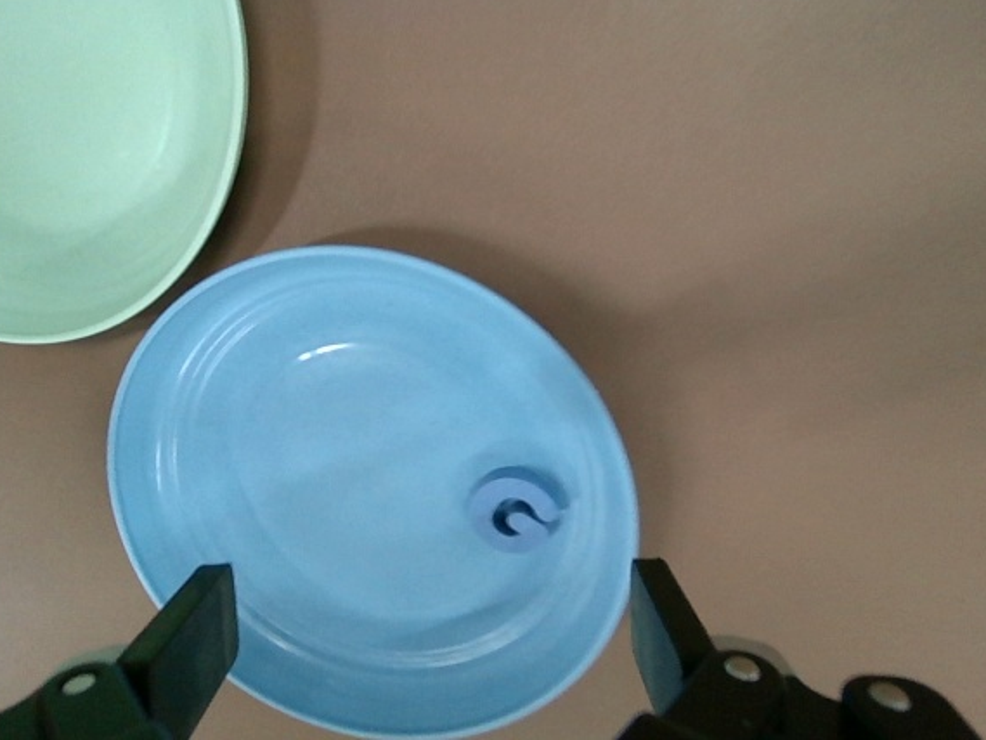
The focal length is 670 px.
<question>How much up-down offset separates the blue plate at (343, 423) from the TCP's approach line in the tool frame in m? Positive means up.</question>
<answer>+0.011</answer>
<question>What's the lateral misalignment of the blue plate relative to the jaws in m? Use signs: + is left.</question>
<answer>+0.041</answer>
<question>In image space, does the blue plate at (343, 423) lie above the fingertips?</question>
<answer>yes</answer>
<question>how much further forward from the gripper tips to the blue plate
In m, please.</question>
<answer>0.098</answer>
